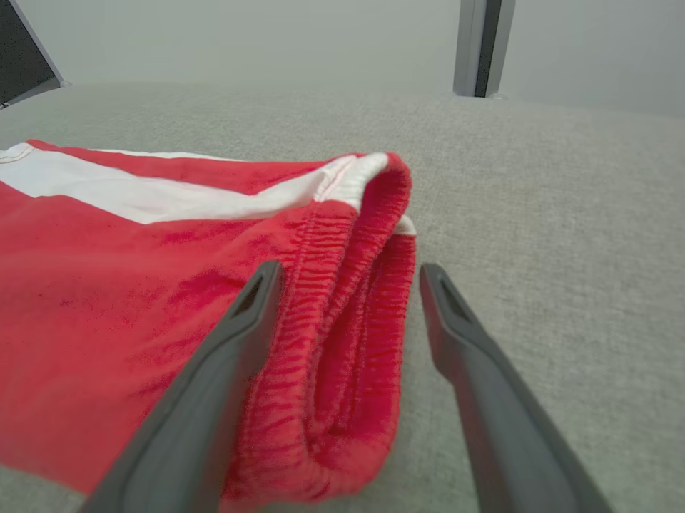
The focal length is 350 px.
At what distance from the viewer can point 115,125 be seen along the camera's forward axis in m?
0.31

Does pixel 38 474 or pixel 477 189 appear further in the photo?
pixel 477 189

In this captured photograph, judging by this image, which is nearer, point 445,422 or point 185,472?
point 185,472

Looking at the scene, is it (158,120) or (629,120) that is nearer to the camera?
(629,120)

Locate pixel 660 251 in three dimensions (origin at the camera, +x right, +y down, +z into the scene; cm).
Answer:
(13.6, -0.2, 14.1)

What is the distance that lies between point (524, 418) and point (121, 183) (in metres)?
0.23

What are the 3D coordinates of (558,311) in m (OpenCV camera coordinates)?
(0.081, 0.021, 0.128)

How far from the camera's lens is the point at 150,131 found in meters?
0.29

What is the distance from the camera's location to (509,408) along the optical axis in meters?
0.06

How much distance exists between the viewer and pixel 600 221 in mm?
157

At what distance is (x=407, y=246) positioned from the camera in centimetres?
14.0

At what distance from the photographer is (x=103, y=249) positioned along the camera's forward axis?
0.17 meters

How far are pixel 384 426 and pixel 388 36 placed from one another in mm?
586

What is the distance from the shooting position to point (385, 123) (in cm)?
25.1

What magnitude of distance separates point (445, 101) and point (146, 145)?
23.8 centimetres

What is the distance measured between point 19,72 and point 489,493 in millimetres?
2401

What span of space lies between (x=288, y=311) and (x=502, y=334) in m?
0.08

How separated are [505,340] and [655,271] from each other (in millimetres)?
75

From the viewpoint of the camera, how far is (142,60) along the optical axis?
0.76 meters

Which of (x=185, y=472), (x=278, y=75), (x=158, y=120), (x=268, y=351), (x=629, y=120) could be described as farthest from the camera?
(x=278, y=75)

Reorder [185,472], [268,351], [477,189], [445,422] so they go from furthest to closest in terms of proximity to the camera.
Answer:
[477,189] → [445,422] → [268,351] → [185,472]

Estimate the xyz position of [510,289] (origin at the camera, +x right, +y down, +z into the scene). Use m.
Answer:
(0.067, 0.013, 0.137)

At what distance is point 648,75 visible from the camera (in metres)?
0.43
